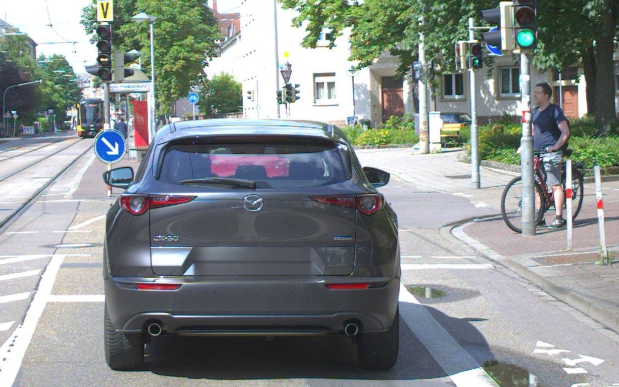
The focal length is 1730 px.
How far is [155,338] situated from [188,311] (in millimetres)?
289

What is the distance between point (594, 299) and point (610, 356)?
2.66 meters

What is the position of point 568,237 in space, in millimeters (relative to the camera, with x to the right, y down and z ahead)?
(3045, 513, 20440)

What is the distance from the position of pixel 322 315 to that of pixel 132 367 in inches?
48.2

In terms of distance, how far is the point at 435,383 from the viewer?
406 inches

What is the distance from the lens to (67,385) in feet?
32.7

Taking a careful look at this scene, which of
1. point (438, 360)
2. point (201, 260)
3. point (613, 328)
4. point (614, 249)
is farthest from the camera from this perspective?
point (614, 249)

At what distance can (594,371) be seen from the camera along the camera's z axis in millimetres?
10651

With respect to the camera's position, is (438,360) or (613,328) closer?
(438,360)

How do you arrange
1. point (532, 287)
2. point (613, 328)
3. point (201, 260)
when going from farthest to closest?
point (532, 287), point (613, 328), point (201, 260)

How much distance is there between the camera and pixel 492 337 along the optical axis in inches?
488

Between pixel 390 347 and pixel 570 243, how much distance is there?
997cm

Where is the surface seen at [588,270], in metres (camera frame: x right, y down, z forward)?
(2.61, 0.71, 16.28)

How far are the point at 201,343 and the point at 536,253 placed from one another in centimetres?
968

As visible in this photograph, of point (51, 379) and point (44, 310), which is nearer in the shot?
point (51, 379)

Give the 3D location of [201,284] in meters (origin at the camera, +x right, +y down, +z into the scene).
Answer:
(-0.60, 0.50, 9.67)

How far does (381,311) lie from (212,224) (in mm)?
1057

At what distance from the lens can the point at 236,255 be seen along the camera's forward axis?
31.6 ft

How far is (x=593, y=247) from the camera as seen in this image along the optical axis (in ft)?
62.1

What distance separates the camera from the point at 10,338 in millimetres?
12059

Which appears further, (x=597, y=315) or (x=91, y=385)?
(x=597, y=315)

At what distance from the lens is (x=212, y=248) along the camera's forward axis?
9715mm

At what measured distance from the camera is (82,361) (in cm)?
1082
